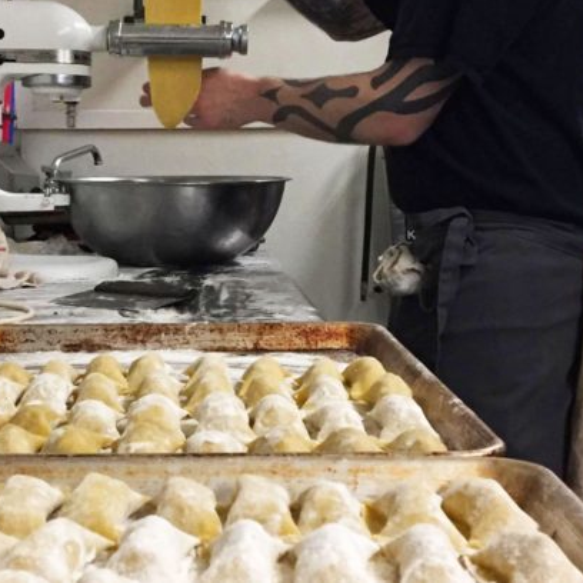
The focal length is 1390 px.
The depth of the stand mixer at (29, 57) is 1.875 meters.
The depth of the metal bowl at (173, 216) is 2.005 meters.
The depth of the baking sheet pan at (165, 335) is 1.494 meters.
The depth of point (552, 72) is 1.820 meters.
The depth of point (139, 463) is 1.092 meters.
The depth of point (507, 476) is 1.097 meters.
